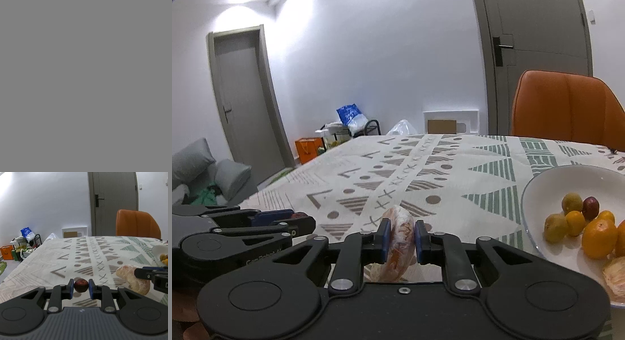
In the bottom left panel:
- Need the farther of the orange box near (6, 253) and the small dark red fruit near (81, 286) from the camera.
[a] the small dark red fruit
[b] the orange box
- [b]
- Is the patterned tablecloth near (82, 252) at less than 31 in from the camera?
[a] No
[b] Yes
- [b]
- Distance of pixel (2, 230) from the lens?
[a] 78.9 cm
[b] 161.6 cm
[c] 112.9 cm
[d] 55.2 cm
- [b]
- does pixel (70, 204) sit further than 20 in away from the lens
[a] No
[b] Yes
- [b]
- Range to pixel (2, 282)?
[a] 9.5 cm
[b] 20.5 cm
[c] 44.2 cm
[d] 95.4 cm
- [b]
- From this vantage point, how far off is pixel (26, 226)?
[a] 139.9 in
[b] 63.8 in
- [b]
